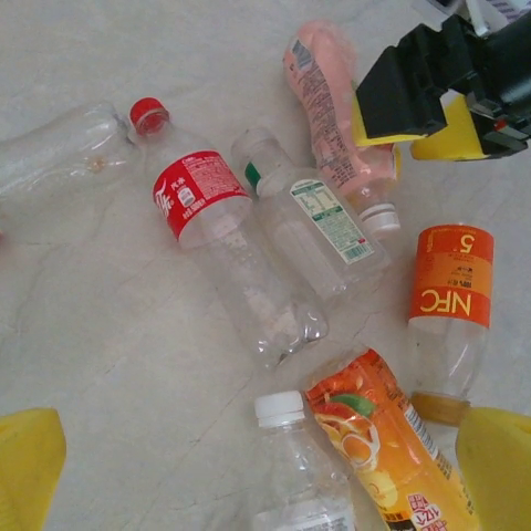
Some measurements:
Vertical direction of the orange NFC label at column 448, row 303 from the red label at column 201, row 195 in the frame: down
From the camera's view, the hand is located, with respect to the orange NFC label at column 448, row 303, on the left.
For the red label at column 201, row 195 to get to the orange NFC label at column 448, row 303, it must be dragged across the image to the right.
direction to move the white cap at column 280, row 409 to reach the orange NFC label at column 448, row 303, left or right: right
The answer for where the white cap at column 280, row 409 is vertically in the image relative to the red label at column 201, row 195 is down.
